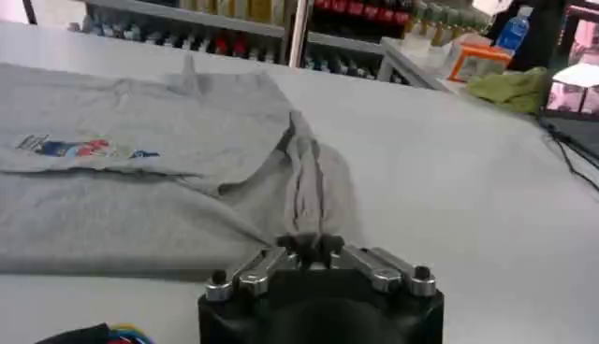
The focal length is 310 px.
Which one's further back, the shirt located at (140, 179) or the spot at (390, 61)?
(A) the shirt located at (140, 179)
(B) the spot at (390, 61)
B
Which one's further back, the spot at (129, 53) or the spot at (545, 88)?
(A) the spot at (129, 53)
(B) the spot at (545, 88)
B
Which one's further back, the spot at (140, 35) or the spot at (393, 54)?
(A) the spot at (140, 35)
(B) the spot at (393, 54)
A
